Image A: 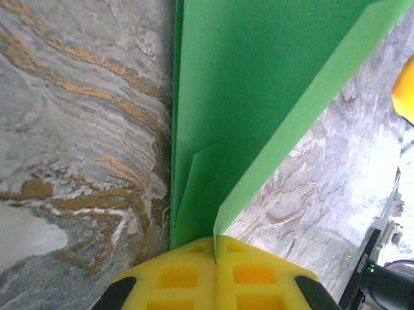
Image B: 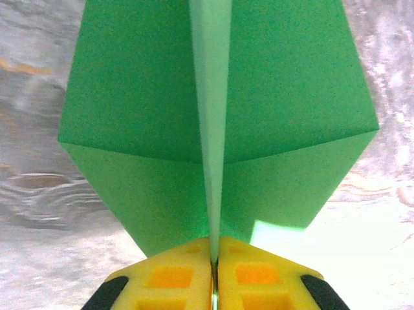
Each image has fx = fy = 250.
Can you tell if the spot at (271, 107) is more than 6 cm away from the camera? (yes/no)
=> Yes.
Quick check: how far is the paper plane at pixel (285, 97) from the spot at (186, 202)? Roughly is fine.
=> 5 cm.
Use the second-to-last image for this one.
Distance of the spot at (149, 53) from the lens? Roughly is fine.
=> 6 cm.
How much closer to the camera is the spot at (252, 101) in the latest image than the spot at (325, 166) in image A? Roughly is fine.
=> 10 cm.
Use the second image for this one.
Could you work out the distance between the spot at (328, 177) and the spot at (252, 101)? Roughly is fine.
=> 4 cm.
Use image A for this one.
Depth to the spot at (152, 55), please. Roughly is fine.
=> 6 cm.
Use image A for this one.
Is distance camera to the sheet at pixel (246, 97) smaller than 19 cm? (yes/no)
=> Yes.
